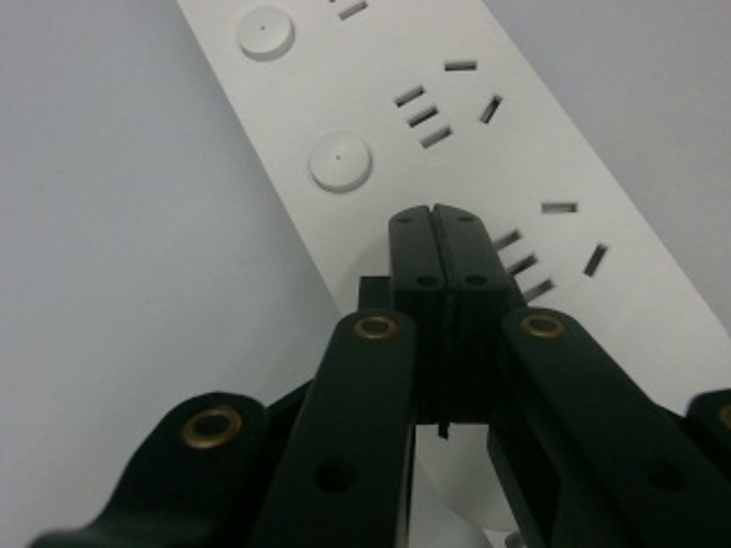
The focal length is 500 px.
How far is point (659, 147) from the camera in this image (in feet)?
0.45

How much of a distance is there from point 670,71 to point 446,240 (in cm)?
10.5

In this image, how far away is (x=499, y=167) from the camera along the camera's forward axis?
0.11 meters

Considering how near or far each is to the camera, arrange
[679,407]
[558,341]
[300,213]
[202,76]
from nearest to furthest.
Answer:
[558,341]
[679,407]
[300,213]
[202,76]

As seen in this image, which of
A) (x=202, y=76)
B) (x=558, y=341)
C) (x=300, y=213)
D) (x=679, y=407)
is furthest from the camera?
(x=202, y=76)

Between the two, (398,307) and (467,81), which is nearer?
(398,307)

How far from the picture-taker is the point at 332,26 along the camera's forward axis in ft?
0.42

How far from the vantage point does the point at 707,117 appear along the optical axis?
0.14 meters

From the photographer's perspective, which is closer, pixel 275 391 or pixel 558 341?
pixel 558 341

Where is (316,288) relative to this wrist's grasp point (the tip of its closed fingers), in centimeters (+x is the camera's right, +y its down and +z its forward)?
(-3.1, 0.2, 3.4)

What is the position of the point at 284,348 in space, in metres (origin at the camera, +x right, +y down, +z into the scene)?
(-0.023, 0.021, 0.142)

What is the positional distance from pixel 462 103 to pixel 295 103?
0.04 m

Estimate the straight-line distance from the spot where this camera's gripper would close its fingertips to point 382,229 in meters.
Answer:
0.02

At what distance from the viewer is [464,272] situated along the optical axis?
0.08 m

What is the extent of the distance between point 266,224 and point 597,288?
95 millimetres

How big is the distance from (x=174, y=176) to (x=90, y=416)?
0.08 meters

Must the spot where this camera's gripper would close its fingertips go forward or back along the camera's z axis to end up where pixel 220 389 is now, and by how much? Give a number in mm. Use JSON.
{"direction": "forward", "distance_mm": 32}

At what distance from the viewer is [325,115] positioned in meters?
0.12

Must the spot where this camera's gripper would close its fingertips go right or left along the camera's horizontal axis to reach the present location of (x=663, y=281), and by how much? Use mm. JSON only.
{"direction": "right", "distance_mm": 45}

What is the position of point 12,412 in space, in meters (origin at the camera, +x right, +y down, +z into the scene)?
(-0.104, 0.041, 0.152)

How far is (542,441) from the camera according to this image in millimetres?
62

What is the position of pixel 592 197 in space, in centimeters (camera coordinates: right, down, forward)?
(5.0, -1.7, 10.5)

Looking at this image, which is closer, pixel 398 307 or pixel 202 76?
pixel 398 307

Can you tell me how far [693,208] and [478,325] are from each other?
3.62 inches

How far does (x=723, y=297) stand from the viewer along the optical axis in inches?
4.88

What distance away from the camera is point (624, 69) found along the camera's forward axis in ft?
0.47

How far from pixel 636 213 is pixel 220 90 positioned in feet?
0.43
